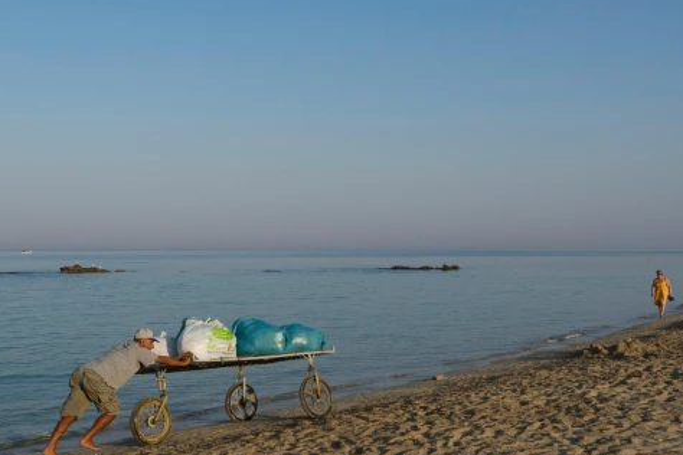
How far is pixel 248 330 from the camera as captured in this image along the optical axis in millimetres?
10263

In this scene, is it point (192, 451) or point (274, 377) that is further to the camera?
point (274, 377)

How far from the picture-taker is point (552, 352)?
2073 centimetres

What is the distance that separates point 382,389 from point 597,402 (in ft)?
18.3

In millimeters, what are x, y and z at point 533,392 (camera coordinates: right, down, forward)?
(3105, 2692, 12488)

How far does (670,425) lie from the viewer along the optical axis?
362 inches

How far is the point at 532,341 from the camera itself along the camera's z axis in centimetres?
2421

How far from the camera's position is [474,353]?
21834 mm

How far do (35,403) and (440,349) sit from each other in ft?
40.5

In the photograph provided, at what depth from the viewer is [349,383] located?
54.9 feet

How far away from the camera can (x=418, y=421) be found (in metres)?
10.5

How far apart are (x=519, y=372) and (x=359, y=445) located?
311 inches

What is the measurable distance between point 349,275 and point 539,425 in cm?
6925

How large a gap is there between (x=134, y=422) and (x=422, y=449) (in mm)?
3838

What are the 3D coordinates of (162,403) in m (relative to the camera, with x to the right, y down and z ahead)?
(-2.48, 2.44, 10.26)

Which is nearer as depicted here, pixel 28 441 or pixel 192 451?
pixel 192 451

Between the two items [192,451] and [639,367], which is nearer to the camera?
[192,451]

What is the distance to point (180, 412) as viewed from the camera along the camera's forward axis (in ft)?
44.5

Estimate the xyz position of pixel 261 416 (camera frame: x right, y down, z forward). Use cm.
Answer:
(-135, 320, 1261)

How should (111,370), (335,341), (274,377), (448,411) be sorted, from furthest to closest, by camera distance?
(335,341)
(274,377)
(448,411)
(111,370)

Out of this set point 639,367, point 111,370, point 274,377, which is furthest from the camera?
point 274,377

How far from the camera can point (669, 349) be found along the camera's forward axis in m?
16.9

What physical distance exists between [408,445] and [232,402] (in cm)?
404
